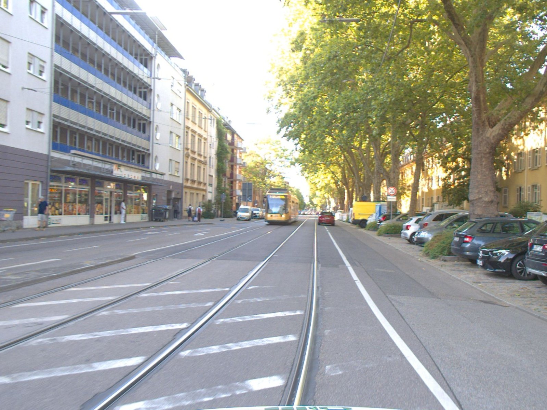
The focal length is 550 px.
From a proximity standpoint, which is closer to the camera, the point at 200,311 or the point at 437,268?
the point at 200,311

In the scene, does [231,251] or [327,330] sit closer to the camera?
[327,330]

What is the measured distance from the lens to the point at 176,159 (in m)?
59.4

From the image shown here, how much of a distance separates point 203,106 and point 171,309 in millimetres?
65877

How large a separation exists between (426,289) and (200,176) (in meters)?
62.1

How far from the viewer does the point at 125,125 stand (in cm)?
4935

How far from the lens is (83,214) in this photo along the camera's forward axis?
36.3 metres

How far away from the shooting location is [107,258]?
1676 centimetres

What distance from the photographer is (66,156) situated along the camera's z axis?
31.2 m

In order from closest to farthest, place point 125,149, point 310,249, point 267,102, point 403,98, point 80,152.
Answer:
point 310,249 → point 403,98 → point 80,152 → point 125,149 → point 267,102

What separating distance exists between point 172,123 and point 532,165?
34586mm

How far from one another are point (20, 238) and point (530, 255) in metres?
21.0

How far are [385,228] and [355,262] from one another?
20108 mm

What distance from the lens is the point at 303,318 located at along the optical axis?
311 inches

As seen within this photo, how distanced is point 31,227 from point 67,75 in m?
9.80

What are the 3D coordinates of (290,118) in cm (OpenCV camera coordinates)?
(174, -870, 5783)

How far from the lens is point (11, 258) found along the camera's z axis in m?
16.6

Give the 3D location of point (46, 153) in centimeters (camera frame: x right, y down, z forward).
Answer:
(-1267, -275, 3094)

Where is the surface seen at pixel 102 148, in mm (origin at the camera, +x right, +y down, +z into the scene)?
(-13528, -4257, 43813)

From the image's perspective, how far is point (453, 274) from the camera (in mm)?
15507

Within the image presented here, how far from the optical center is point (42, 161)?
3045 centimetres

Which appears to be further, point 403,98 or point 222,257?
point 403,98

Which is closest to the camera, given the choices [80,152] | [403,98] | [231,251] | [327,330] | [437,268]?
[327,330]
